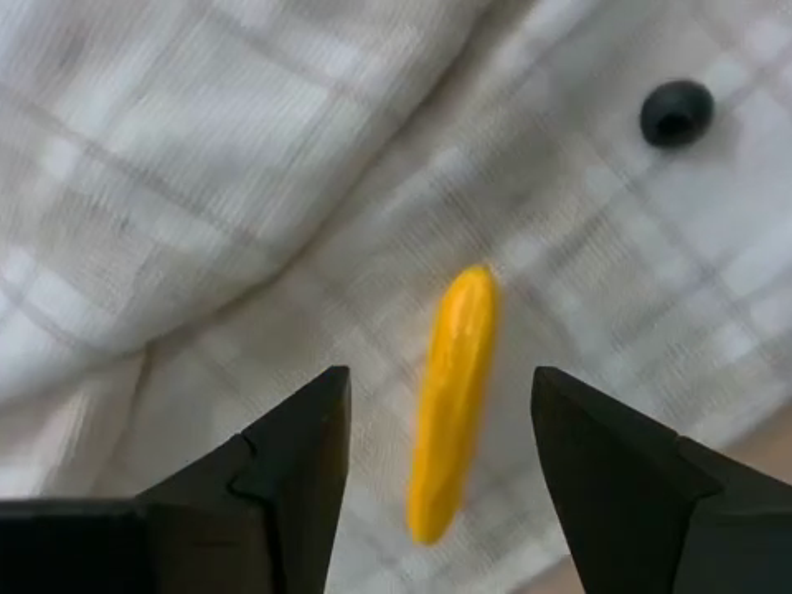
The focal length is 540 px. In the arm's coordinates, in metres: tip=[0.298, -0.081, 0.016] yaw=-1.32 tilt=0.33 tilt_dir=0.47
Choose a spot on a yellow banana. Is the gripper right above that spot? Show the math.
Yellow banana: at (467, 319)
Spot straight below the gripper: (451, 384)
Gap right in the picture ~ 0.004 m
Gap up in the picture ~ 0.015 m
Picture right, in the arm's axes = (cos(yaw), sin(yaw)) = (cos(-1.32), sin(-1.32)) = (0.248, -0.969)
Picture up, in the arm's axes = (-sin(yaw), cos(yaw)) = (0.969, 0.248)
Move = gap right * picture right + gap up * picture up = 0.004 * (0.248, -0.969) + 0.015 * (0.969, 0.248) = (0.016, 0.000) m
Goal = tip + move = (0.298, -0.081) + (0.016, 0.000) = (0.314, -0.081) m
Length of the move = sqrt(0.016**2 + 0.000**2) = 0.016 m
Lined up (within 0.02 m)? 0.016 < 0.02, so yes
